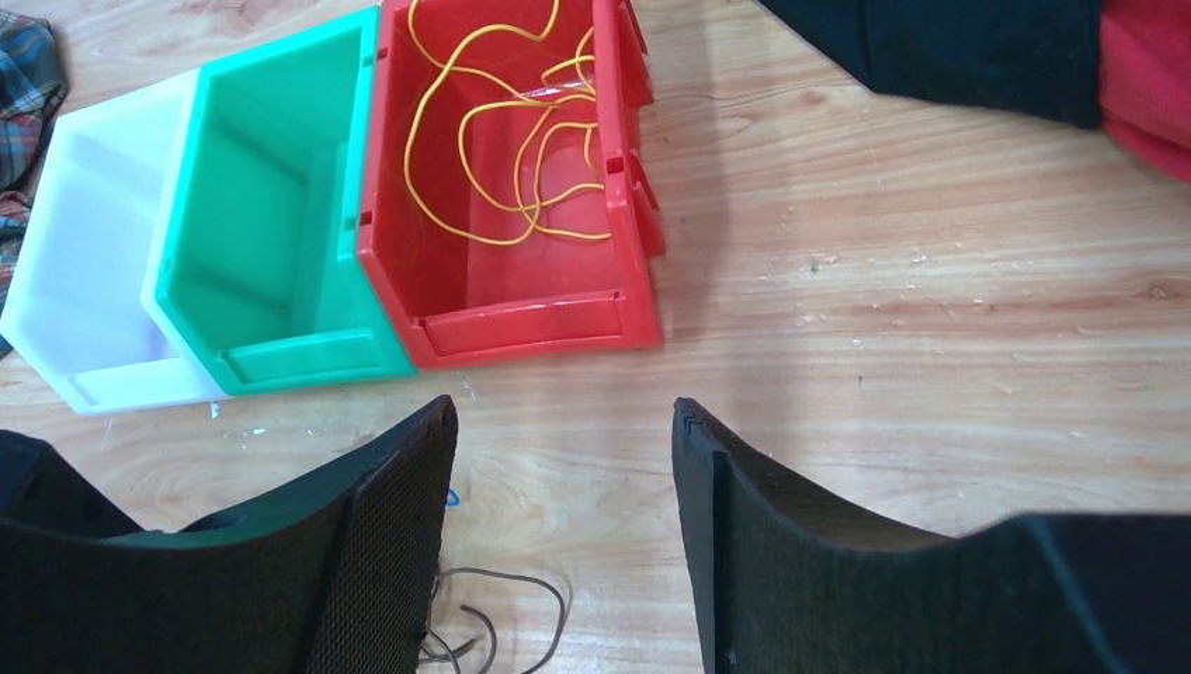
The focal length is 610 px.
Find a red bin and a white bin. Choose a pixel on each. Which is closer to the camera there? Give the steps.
Red bin: at (580, 302), depth: about 25.4 cm
White bin: at (117, 172), depth: about 39.2 cm
Comparison: 25.4 < 39.2
Answer: red bin
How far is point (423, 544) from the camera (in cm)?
11.6
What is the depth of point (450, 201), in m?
0.321
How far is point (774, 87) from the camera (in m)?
0.302
